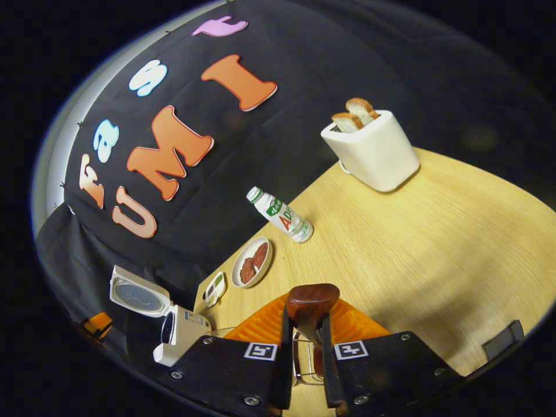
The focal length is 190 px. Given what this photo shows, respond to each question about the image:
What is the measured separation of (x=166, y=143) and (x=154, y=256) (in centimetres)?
86.9

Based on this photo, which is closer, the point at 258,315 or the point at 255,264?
the point at 258,315

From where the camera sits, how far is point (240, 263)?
674 millimetres

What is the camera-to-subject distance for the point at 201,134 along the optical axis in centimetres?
63.2

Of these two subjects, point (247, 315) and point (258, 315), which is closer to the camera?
point (258, 315)

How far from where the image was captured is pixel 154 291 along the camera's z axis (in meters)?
0.48

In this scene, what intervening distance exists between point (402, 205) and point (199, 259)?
108.4cm

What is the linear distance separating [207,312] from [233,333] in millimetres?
757

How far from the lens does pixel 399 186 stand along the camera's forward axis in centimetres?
35.1

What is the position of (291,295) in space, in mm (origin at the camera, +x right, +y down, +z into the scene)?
(7, 58, 100)

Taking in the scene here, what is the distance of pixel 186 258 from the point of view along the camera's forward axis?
103.6cm

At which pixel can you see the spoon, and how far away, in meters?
[311, 302], 0.093 meters

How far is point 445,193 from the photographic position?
24.0cm

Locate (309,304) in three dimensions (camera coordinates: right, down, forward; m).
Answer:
(0.016, 0.062, 0.093)

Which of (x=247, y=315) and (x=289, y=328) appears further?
(x=247, y=315)

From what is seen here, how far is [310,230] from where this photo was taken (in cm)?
48.0

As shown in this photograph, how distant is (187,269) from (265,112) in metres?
1.15

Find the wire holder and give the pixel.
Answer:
(306, 365)

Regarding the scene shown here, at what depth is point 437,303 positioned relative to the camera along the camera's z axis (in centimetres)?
14.6
